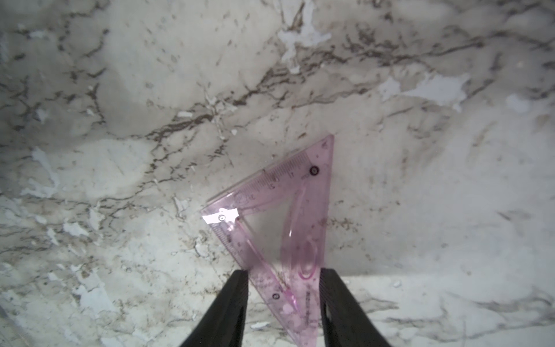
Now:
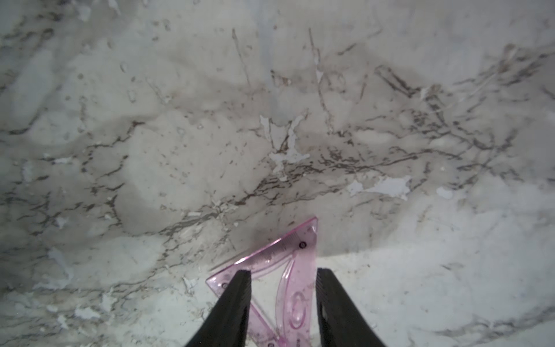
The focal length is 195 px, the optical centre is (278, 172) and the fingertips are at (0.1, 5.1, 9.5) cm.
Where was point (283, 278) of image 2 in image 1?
[290, 211]
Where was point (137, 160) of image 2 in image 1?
[119, 37]
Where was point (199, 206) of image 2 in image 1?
[190, 104]
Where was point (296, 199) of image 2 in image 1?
[310, 102]
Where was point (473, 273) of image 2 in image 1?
[541, 229]
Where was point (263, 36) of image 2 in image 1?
out of view
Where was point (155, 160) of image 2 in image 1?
[140, 36]
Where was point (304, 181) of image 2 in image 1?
[322, 74]
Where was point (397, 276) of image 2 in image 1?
[435, 221]
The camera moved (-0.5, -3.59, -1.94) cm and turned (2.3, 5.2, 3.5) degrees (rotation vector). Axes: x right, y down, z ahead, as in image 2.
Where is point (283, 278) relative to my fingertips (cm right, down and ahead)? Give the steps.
Match in image 1: (290, 211)
Lens distortion: small
With the camera's turn undone = (290, 211) rotated by (-2.3, -5.2, -3.5) degrees = (275, 219)
Disparity in y = 219 - 278 = -59 px
Pixels from centre = 219 - 172 = 47 px
Depth = (focal length × move down - pixels from centre × move ahead) / disparity = (195 × (-3.59) - 47 × (-1.94)) / (-59) = (-700.05 - (-91.18)) / (-59) = -608.87 / (-59) = 10.3 cm
Right of the camera ≈ 0.3 cm
Down from the camera ≈ 5.3 cm
From the fingertips = (right, down, depth) - fingertips = (0.3, 5.3, 10.3) - (0.1, 5.1, 9.5) = (0.2, 0.2, 0.8) cm
Between the fingers? maybe
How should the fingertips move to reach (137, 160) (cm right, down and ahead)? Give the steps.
Match in image 1: (119, 37)
Lens distortion: small
With the camera's turn undone = (119, 37) rotated by (-2.3, -5.2, -3.5) degrees = (84, 48)
Disparity in y = 48 - 160 = -112 px
Pixels from centre = 48 - 172 = -124 px
Depth = (focal length × move down - pixels from centre × move ahead) / disparity = (195 × (-3.59) - (-124) × (-1.94)) / (-112) = (-700.05 - 240.56) / (-112) = -940.61 / (-112) = 8.4 cm
Right of the camera = (x - centre x) × depth / focal length = (137 - 278) × 8.4 / 195 = -6.1 cm
Down from the camera = (y - centre y) × depth / focal length = (160 - 172) × 8.4 / 195 = -0.5 cm
From the fingertips = (right, down, depth) - fingertips = (-6.1, -0.5, 8.4) - (0.1, 5.1, 9.5) = (-6.2, -5.6, -1.1) cm
Between the fingers? no
